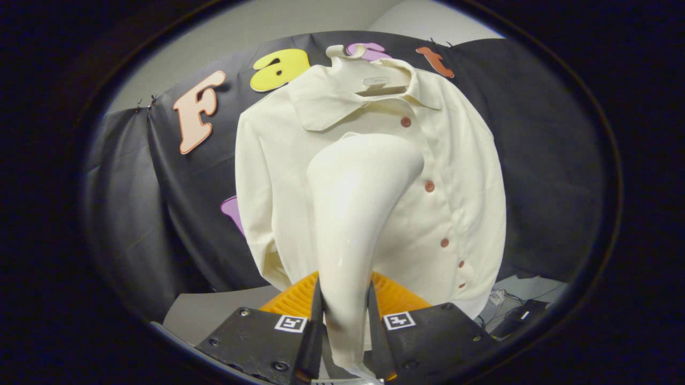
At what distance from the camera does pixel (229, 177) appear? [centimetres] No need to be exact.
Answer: 50
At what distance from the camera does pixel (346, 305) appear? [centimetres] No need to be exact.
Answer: 10
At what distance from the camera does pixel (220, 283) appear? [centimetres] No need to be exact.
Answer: 52
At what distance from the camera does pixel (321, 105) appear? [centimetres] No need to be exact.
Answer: 18
